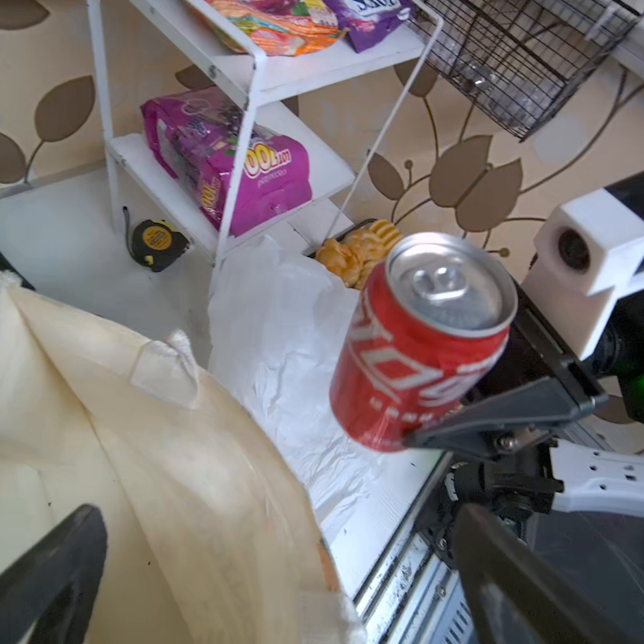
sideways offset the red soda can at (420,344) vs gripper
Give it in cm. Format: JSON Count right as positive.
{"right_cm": 5.8}
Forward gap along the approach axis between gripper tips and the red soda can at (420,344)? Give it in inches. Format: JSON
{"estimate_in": 2.5}
